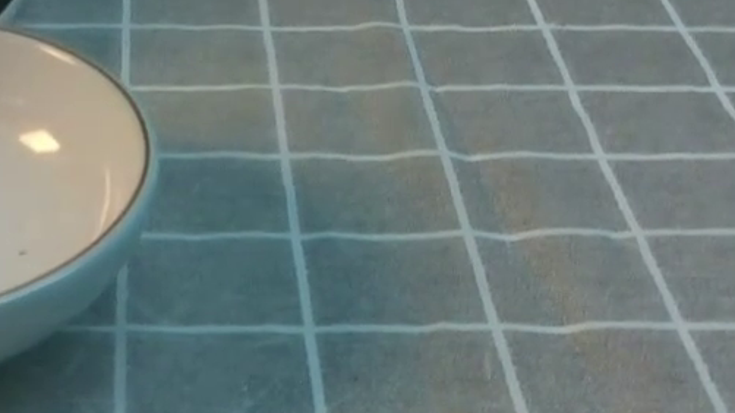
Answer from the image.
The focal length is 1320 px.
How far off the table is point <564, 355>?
0.0 centimeters
